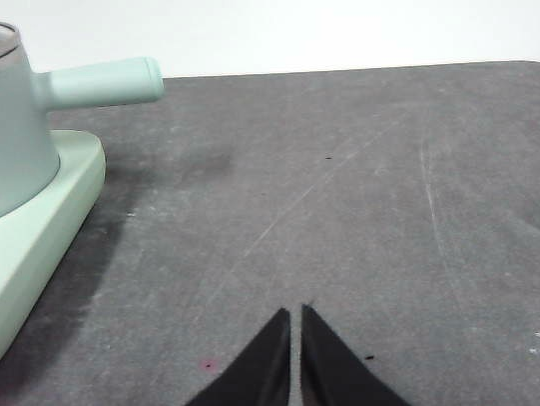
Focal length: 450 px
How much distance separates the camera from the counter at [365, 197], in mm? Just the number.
390

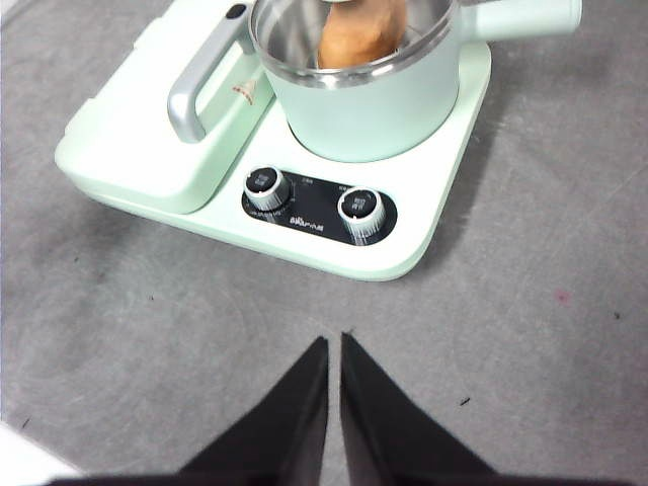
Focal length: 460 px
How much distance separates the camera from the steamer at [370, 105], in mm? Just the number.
323

